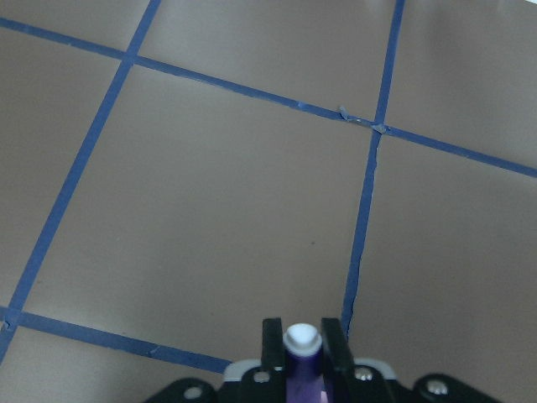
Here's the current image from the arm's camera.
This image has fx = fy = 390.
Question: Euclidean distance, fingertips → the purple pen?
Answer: Around 2.5 cm

